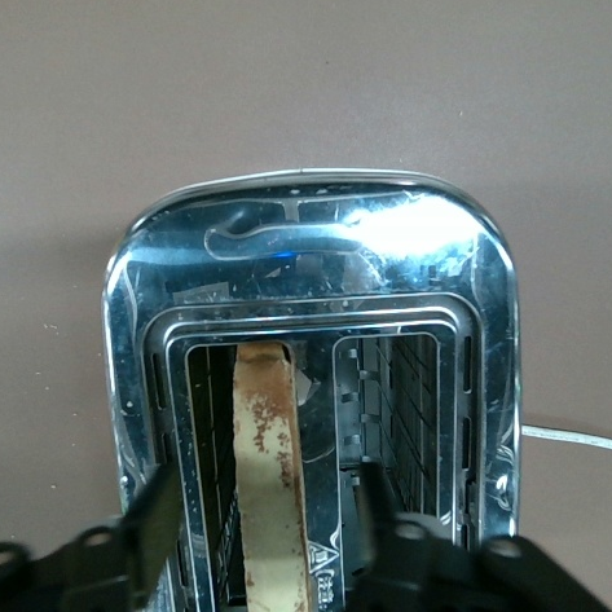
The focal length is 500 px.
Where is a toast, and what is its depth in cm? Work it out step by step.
Pixel: (267, 469)
Edges: (236, 480), (301, 475)
Size in the image = sqrt((301 - 236)^2 + (480 - 475)^2) = 65 px
Real size ≈ 2.0 cm
Distance = focal length * real size / size in the image = 500 * 2.0 / 65 = 15.4 cm
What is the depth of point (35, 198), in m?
0.338
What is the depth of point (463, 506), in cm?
19.4
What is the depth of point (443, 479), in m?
0.193
